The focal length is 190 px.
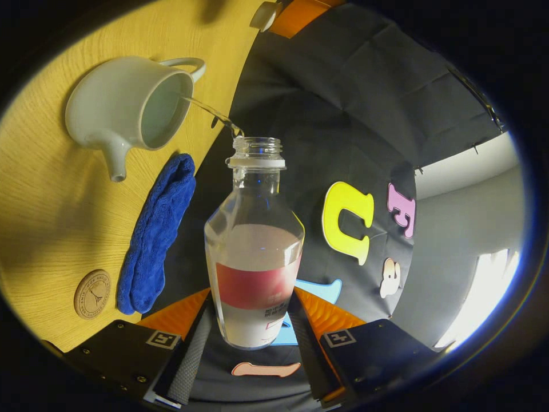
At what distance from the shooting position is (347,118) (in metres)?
0.887

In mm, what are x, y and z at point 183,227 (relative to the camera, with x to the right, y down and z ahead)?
(-269, 72, 498)

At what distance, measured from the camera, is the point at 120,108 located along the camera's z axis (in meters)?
0.055

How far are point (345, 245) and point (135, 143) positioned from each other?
749 millimetres

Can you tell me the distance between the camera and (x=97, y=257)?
0.441ft

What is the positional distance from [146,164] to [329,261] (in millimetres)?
665

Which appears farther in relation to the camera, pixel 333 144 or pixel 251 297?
pixel 333 144

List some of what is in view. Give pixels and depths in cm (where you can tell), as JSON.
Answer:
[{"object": "tilted water bottle", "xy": [254, 252]}, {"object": "lidless teapot", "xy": [128, 109], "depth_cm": 5.6}]

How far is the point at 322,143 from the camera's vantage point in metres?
0.787

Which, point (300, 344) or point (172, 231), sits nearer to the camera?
point (300, 344)

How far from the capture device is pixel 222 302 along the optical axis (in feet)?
0.328

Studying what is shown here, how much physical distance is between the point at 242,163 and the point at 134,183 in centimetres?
21.1

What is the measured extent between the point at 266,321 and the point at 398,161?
1306 mm

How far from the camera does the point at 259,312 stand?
95 mm

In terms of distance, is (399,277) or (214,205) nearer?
(214,205)

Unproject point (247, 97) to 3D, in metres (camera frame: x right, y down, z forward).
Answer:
(-0.108, -0.585, 0.732)

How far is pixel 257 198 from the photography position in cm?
9.6

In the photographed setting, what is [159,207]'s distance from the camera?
0.269 metres
